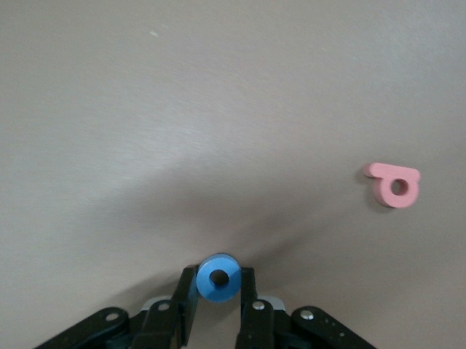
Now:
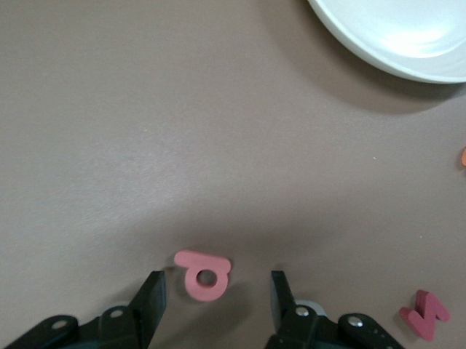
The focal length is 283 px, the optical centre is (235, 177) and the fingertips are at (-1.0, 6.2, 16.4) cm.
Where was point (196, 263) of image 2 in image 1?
[390, 173]
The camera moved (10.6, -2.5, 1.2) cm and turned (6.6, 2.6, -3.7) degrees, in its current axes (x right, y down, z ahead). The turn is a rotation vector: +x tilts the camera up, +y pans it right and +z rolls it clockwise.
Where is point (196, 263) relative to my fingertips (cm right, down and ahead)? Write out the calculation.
Same point in image 1: (390, 173)
Lens distortion: small
Without the rotation = (390, 173) rotated by (-6.6, -2.6, 3.7) degrees = (374, 215)
Shift in x = 374 − 196 = 178 px
Pixels from centre = 374 − 235 = 139 px
Depth = (focal length × move right − pixels from centre × move ahead) ÷ shift = (283 × 10.6 − 139 × 1.2) ÷ 178 = (2999.8 − 166.8) ÷ 178 = 2833 ÷ 178 = 15.9 cm
Right of the camera = (x − centre x) × depth ÷ focal length = (196 − 235) × 15.9 ÷ 283 = -2.2 cm
Down from the camera = (y − centre y) × depth ÷ focal length = (263 − 177) × 15.9 ÷ 283 = 4.8 cm
From the fingertips = (right, down, depth) − fingertips = (-2.2, 4.8, 15.9) − (-1.0, 6.2, 16.4) = (-1.2, -1.4, -0.5) cm
Would the fingertips close on that exact spot? maybe
